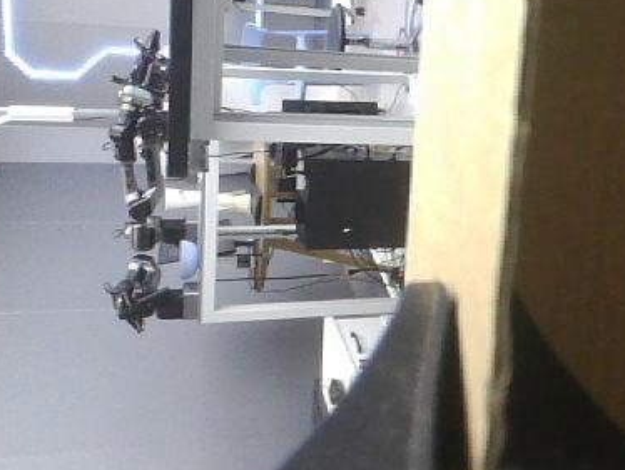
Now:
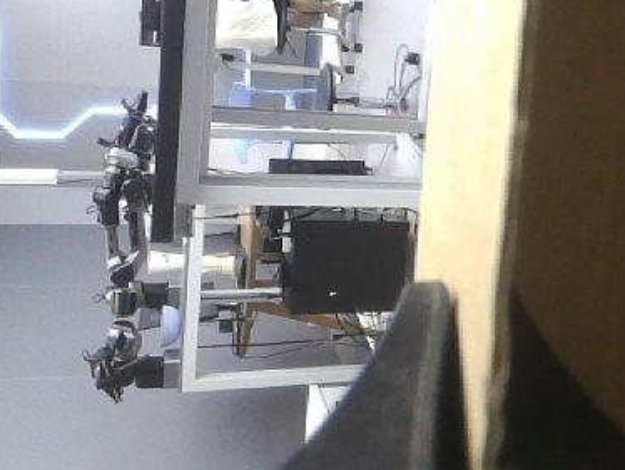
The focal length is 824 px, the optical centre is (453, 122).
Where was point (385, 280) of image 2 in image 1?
[397, 218]
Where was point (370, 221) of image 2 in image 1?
[382, 160]
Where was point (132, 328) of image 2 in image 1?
[152, 262]
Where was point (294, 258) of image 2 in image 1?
[308, 196]
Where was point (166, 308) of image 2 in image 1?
[184, 243]
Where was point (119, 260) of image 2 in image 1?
[137, 195]
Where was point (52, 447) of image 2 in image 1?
[76, 375]
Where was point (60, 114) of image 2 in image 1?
[74, 54]
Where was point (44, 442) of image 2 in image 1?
[68, 371]
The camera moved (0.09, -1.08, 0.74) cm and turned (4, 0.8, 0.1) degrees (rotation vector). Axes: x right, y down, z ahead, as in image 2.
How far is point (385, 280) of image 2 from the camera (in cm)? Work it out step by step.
Match in image 1: (397, 218)
Lens distortion: small
Without the rotation = (397, 218) rotated by (-4, -0.8, -0.1) degrees = (385, 277)
Parallax in y = 277 - 280 = -3 px, too small to triangulate
Depth by eye ≈ 281.1 cm
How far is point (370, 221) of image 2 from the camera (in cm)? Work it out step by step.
Match in image 1: (382, 160)
Lens distortion: small
Without the rotation = (382, 160) rotated by (-4, -0.8, -0.1) degrees = (370, 218)
Parallax in y = 218 - 221 = -3 px, too small to triangulate
Depth by eye ≈ 276.2 cm
